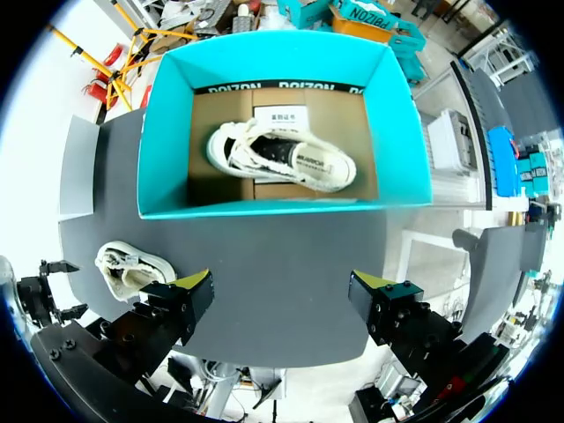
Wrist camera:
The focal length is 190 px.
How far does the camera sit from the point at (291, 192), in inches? 13.8 inches.
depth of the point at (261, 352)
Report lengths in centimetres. 35.3 centimetres.
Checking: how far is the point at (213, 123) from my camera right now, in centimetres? 34.2 centimetres.
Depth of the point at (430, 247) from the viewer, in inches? 17.0 inches.
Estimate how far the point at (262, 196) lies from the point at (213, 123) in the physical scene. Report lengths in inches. 7.4 inches.
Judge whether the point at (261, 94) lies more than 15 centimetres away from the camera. Yes.
